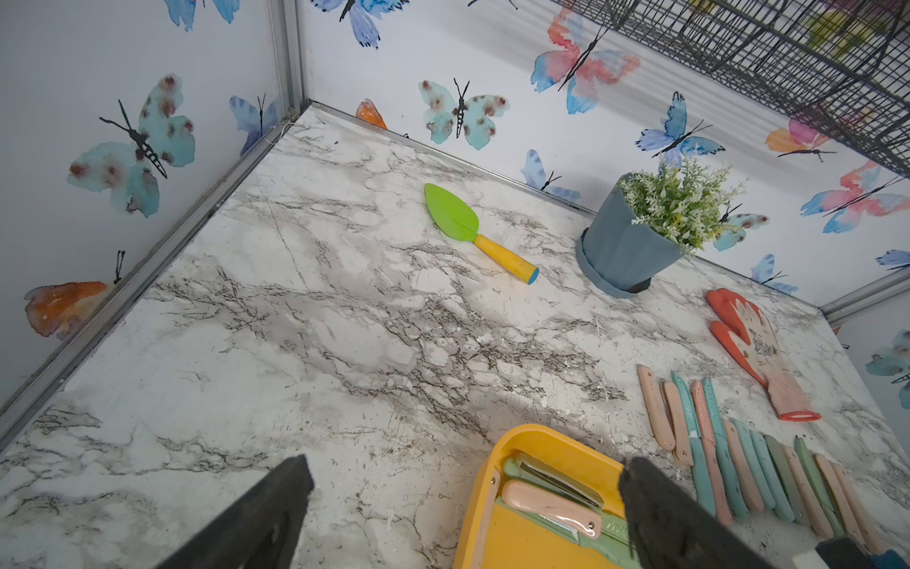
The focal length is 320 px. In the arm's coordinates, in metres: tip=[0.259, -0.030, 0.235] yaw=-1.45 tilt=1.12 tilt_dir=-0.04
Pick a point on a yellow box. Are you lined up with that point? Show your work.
Yellow box: pixel (523, 546)
Spot straight below the gripper: (378, 513)
Error right in the picture ≈ 0.129 m
Error up in the picture ≈ -0.023 m
Picture right, in the arm's axes = (cos(yaw), sin(yaw)) = (cos(-1.45), sin(-1.45)) = (0.121, -0.993)
Picture up, in the arm's axes = (-sin(yaw), cos(yaw)) = (0.993, 0.121)
Move = error right × picture right + error up × picture up = 0.129 × (0.121, -0.993) + (-0.023) × (0.993, 0.121) = (-0.007, -0.131) m
Target = tip + move = (0.259, -0.030) + (-0.007, -0.131) = (0.252, -0.161) m
Distance to move = √((-0.007)² + (-0.131)²) = 0.131 m
Lined up (within 0.02 m)? 0.131 ≥ 0.02, so no
